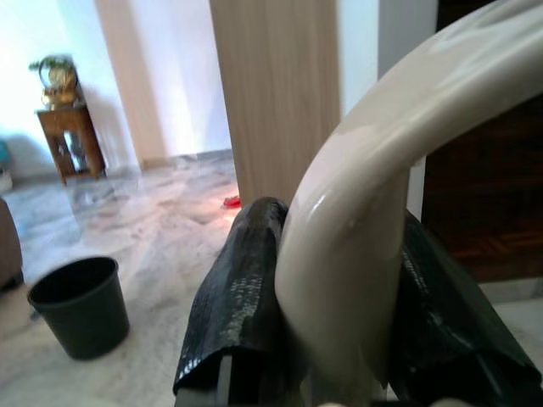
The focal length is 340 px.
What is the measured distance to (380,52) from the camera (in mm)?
868

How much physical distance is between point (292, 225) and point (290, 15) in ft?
3.920

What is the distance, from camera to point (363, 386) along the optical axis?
0.060 m

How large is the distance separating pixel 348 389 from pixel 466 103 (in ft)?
0.172

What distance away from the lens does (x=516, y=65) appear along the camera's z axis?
52mm

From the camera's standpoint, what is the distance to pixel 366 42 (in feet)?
3.034

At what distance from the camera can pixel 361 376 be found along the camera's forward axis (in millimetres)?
60

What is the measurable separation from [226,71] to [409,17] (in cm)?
58.5

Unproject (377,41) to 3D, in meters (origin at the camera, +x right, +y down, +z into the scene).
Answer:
(0.267, -0.399, 0.866)

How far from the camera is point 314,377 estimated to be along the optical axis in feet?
0.197

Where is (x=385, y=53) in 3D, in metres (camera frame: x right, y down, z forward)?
(0.288, -0.367, 0.866)

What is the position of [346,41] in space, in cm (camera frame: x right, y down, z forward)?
(22.8, -48.0, 104.2)

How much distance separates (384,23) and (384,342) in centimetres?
94.9

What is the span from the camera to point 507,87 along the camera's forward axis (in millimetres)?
53

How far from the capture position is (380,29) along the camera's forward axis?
0.855 metres

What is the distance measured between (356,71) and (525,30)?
1.024 metres

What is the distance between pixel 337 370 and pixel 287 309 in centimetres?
1.5

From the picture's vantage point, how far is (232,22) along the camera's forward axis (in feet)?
3.613
